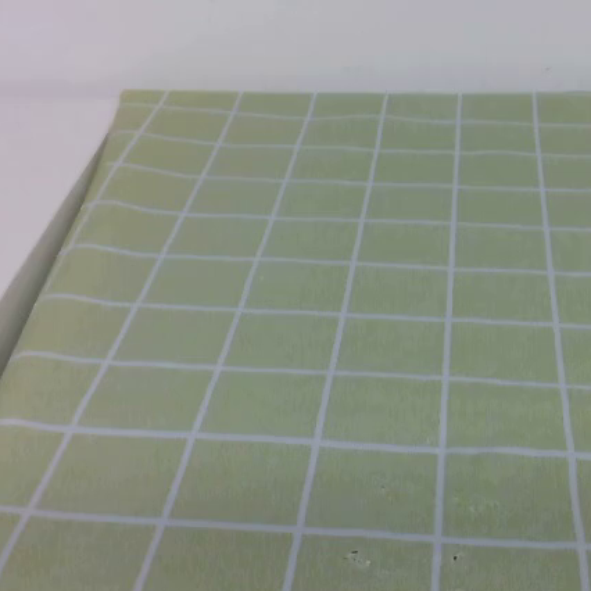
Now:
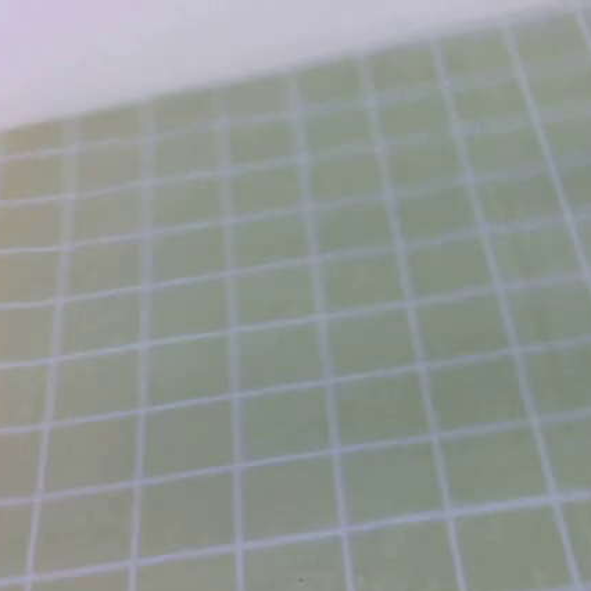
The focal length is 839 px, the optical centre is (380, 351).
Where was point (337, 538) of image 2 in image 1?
[433, 455]
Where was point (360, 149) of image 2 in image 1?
[516, 153]
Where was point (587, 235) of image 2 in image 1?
out of view
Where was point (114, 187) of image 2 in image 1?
[263, 144]
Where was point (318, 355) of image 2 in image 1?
[441, 298]
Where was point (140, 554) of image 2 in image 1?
[202, 423]
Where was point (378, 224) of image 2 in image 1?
[526, 209]
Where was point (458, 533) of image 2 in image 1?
[581, 479]
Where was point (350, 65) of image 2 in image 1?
[517, 98]
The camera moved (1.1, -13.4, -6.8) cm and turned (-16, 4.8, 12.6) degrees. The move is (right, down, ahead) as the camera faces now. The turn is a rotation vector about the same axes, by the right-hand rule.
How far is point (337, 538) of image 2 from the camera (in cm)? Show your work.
Match in image 1: (433, 455)
Lens distortion: small
With the camera's turn undone = (433, 455) rotated by (16, -4.8, -12.6) degrees = (358, 214)
Disparity in y = 214 - 538 = -324 px
Pixels from centre = 214 - 351 = -137 px
Depth = (focal length · move down - pixels from centre · move ahead) / disparity = (839 · (-13.4) - (-137) · (-6.8)) / (-324) = (-11242.6 - 931.6) / (-324) = -12174.2 / (-324) = 37.6 cm
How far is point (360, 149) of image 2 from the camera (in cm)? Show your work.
Match in image 1: (516, 153)
Lens distortion: small
With the camera's turn undone = (516, 153) rotated by (16, -4.8, -12.6) degrees = (378, -136)
Disparity in y = -136 - 149 = -285 px
Pixels from centre = -136 - 351 = -487 px
Depth = (focal length · move down - pixels from centre · move ahead) / disparity = (839 · (-13.4) - (-487) · (-6.8)) / (-285) = (-11242.6 - 3311.6) / (-285) = -14554.2 / (-285) = 51.1 cm
